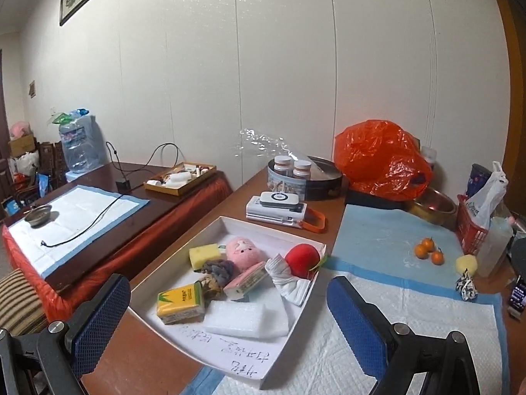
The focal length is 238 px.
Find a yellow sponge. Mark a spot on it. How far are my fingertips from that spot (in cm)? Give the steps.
Where the fingertips would meet: at (227, 275), depth ≈ 13.1 cm
Yellow sponge: at (205, 255), depth ≈ 44.9 cm
Forward = object depth - fingertip depth = 44.9 - 13.1 = 31.8 cm
Right of the fingertips ≈ -4.4 cm
Down from the fingertips ≈ 4.6 cm
Total distance = √(forward² + right² + down²) = √(31.8² + (-4.4)² + 4.6²) = 32.4 cm
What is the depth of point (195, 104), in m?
1.022
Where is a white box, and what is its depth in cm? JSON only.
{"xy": [170, 270], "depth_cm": 43.3}
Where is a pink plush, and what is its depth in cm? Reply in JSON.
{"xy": [243, 252], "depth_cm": 43.7}
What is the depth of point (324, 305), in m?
0.362
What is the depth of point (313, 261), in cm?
38.8
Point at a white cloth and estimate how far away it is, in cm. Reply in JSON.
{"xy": [285, 280], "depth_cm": 36.6}
